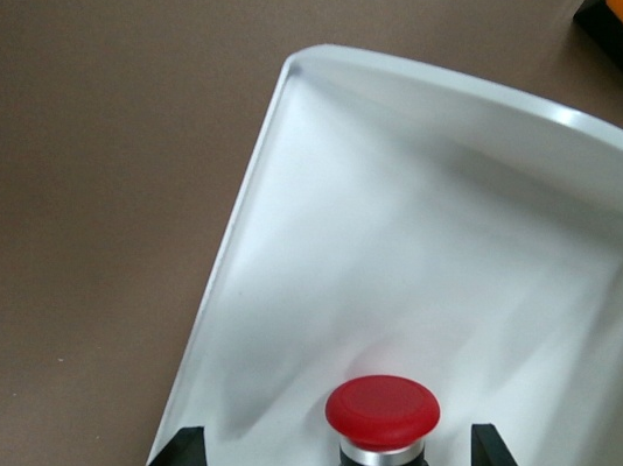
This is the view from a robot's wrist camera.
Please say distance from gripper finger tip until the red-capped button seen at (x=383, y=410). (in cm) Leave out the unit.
2.4
